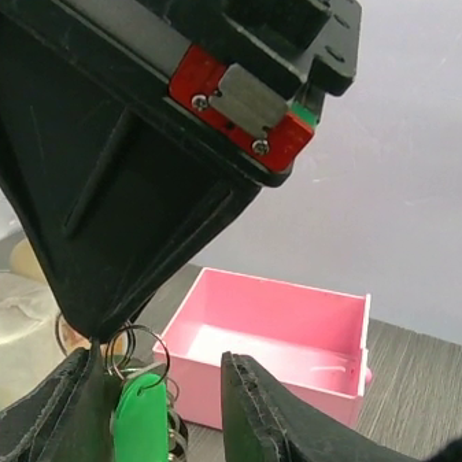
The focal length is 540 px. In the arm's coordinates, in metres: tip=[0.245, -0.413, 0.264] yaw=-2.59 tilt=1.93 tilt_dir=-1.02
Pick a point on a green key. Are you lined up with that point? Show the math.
Green key: at (140, 439)
Spot straight below the gripper: (166, 376)
Offset right in the picture ≈ -0.007 m
Offset up in the picture ≈ -0.011 m
Picture right, in the arm's axes = (cos(yaw), sin(yaw)) = (cos(-2.59), sin(-2.59)) = (-0.852, -0.524)
Picture up, in the arm's axes = (-sin(yaw), cos(yaw)) = (0.524, -0.852)
Move = offset right × picture right + offset up × picture up = -0.007 × (-0.852, -0.524) + (-0.011) × (0.524, -0.852) = (0.000, 0.013) m
New position = tip + move = (0.245, -0.413) + (0.000, 0.013) = (0.245, -0.400) m
Distance to move = √(0.000² + 0.013²) = 0.013 m
Lined up (within 0.02 m)? 0.013 < 0.02, so yes
